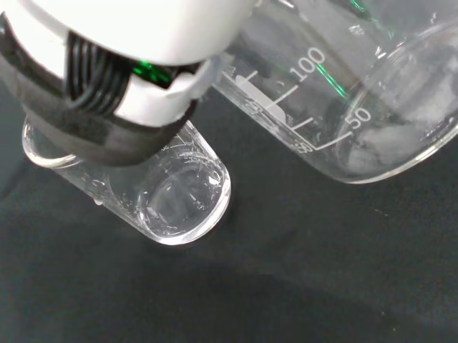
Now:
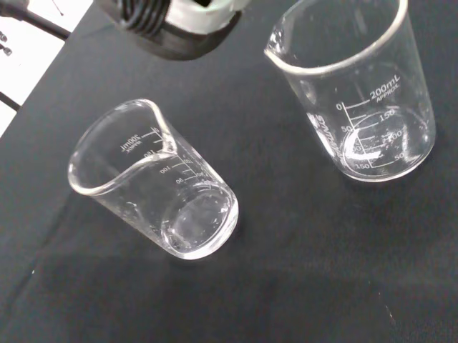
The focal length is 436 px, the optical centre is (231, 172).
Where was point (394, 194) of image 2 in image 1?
[426, 203]
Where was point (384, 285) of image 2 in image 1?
[401, 319]
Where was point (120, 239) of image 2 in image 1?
[89, 203]
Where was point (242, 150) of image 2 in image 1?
[244, 117]
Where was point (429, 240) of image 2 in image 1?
out of view
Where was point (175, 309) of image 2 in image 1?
[144, 301]
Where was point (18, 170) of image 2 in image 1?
out of view
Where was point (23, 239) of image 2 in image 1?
out of view
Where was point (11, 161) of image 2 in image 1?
out of view
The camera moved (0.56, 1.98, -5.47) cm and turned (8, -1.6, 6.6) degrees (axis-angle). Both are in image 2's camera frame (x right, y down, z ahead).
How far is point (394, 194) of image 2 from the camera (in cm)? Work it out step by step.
In image 1: (426, 203)
Lens distortion: small
Corrected for the turn = (426, 203) rotated by (-8, 1.6, -6.6) degrees = (450, 242)
Shift in x = 450 − 394 = 56 px
Pixels from centre = 450 − 231 = 219 px
Depth = (focal length × move right − pixels from centre × move ahead) ÷ shift = (436 × 0.56 − 219 × (-5.47)) ÷ 56 = (244.16 − (-1197.93)) ÷ 56 = 1442.09 ÷ 56 = 25.8 cm
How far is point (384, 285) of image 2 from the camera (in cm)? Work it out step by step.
In image 1: (401, 319)
Lens distortion: small
Corrected for the turn = (401, 319) rotated by (-8, 1.6, -6.6) degrees = (446, 370)
Shift in y = 370 − 285 = 85 px
Pixels from centre = 370 − 172 = 198 px
Depth = (focal length × move down − pixels from centre × move ahead) ÷ shift = (436 × 1.98 − 198 × (-5.47)) ÷ 85 = (863.28 − (-1083.06)) ÷ 85 = 1946.34 ÷ 85 = 22.9 cm
